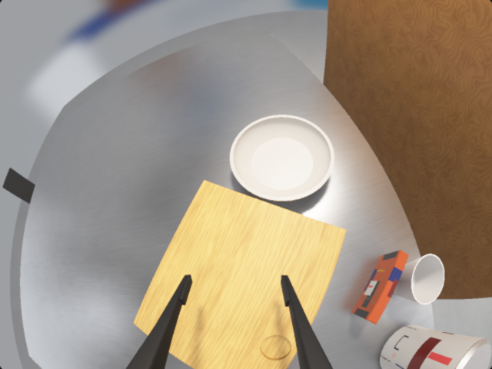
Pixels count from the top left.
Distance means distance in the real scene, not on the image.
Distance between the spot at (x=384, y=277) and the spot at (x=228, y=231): 0.166 metres
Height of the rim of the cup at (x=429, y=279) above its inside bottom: 0.048 metres
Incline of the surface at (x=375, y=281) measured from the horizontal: 90 deg
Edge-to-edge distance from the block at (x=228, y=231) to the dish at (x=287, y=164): 0.005 metres
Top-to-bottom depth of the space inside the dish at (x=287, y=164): 0.023 metres
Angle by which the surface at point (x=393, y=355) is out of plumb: 0 deg
